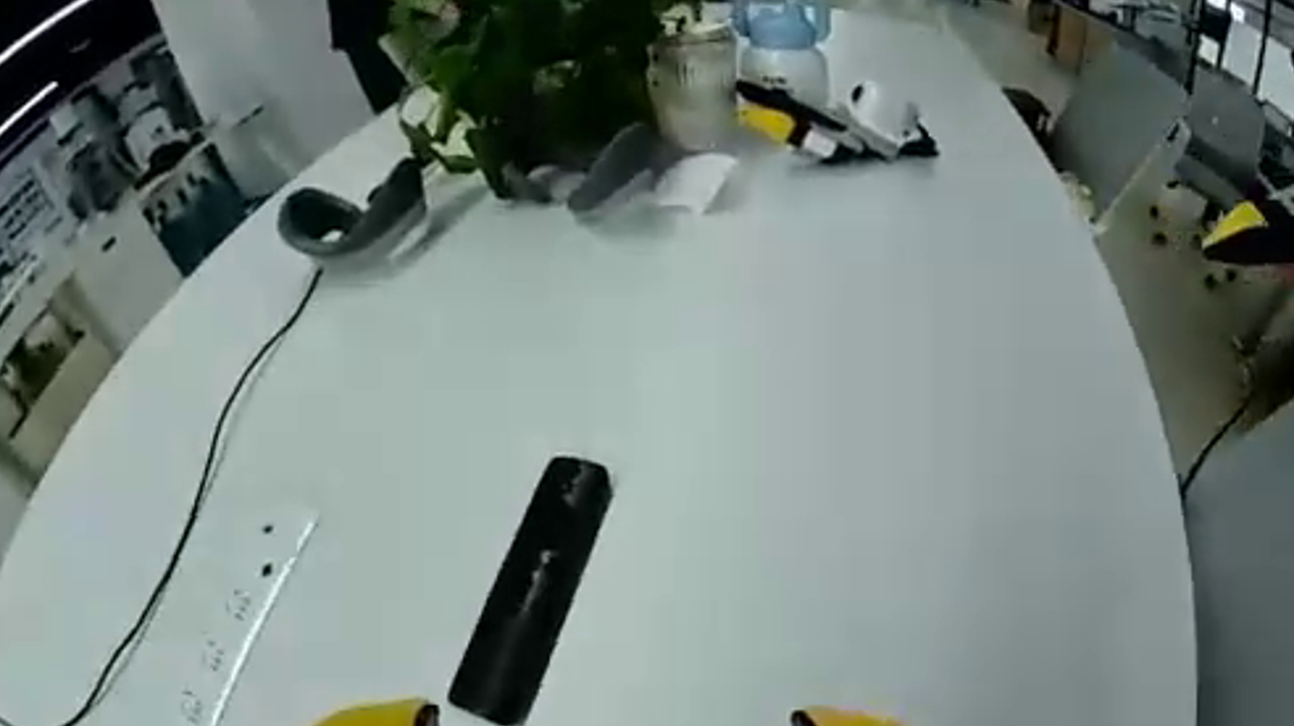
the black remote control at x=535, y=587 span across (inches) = 1.6
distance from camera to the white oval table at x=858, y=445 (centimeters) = 30.2
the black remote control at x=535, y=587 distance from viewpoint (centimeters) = 27.3
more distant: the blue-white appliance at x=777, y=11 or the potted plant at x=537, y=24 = blue-white appliance
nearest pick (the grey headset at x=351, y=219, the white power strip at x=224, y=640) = white power strip
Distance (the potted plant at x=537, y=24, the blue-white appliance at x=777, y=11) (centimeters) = 28.2
